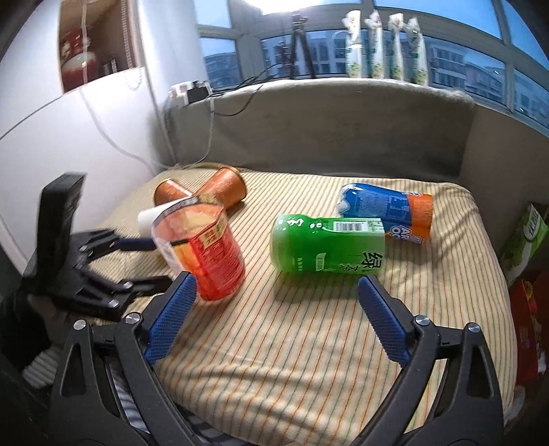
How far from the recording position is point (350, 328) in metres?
0.171

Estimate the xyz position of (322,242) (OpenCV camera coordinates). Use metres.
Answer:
(0.045, 0.024, 0.201)

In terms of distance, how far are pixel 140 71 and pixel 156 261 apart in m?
0.638

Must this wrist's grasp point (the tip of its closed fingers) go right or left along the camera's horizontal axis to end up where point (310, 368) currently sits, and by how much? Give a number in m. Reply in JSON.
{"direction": "right", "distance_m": 0.029}

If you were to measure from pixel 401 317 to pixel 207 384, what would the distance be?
17.5cm

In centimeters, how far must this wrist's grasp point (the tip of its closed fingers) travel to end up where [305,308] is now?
9.4

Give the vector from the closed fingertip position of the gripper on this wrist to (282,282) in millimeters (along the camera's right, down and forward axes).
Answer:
(6, 37, 102)

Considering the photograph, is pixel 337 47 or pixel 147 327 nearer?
pixel 147 327

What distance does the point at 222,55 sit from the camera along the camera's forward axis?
89.4cm

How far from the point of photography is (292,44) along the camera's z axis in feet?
1.355

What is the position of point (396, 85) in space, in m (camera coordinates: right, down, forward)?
(0.236, -0.258, 0.303)

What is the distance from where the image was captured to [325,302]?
200 millimetres

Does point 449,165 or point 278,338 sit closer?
point 278,338

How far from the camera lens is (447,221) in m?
0.246

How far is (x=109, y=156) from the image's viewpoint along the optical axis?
464 mm

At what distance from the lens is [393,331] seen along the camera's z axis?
6.7 centimetres

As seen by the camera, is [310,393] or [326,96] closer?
[310,393]

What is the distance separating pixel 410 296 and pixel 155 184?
2.106 feet

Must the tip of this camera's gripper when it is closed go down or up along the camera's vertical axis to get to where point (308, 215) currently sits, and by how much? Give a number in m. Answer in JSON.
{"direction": "up", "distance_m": 0.039}

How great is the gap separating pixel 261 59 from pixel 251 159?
92.6 cm

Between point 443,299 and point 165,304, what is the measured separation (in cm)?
25.0

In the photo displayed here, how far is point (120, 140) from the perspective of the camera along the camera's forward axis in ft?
1.595

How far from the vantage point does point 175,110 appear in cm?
54.2

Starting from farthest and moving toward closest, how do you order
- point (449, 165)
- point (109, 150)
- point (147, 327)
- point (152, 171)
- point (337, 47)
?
point (337, 47)
point (152, 171)
point (109, 150)
point (449, 165)
point (147, 327)

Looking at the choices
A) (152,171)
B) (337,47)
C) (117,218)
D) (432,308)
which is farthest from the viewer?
(337,47)

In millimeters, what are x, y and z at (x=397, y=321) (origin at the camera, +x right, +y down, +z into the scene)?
(50, 43, 68)

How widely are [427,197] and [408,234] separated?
0.169 ft
